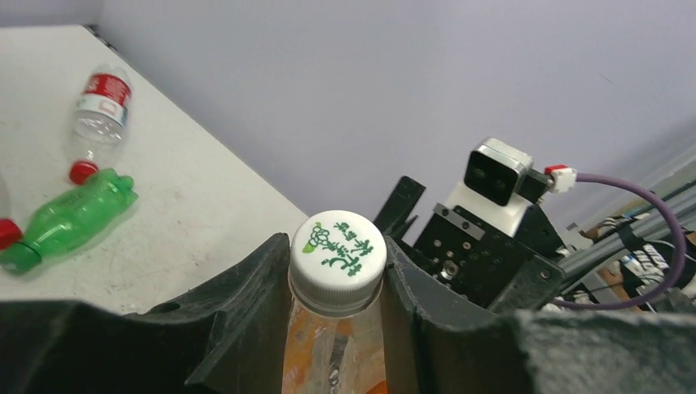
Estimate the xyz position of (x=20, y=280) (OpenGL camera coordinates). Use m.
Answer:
(-0.346, -0.084, -0.374)

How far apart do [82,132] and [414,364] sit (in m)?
0.598

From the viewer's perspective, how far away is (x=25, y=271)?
37.2cm

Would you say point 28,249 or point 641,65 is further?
point 641,65

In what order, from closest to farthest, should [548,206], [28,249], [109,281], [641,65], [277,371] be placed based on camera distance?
[277,371], [28,249], [109,281], [641,65], [548,206]

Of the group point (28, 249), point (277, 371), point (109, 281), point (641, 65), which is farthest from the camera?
point (641, 65)

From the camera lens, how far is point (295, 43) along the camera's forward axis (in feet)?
2.127

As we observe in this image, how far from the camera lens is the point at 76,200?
408mm

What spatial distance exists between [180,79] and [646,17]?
2.732 feet

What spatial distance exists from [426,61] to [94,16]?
66.0 cm

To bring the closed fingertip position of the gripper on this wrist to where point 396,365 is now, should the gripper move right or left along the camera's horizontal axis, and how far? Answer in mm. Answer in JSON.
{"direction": "right", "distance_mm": 18}

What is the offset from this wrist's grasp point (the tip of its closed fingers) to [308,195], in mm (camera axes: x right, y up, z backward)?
(-78, 30, -636)

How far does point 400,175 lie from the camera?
2.369 feet

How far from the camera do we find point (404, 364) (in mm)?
76

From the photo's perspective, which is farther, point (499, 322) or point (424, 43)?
point (424, 43)

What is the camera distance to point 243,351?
0.078 m

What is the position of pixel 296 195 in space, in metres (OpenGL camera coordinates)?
(-0.110, 0.013, -0.791)

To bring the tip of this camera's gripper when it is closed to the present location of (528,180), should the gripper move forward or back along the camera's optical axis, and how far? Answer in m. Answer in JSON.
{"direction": "forward", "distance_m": 0.112}

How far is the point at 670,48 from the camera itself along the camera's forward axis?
22.15 inches

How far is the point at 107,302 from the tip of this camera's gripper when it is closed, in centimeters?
39.4

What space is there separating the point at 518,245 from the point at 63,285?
0.469 metres

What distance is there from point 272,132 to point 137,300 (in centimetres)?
41.8

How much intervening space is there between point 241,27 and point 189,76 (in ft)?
0.527

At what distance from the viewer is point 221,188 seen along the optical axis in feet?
2.105

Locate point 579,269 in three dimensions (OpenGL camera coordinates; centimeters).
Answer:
(43.7, -12.8, -66.0)

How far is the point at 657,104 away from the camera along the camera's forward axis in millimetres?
606
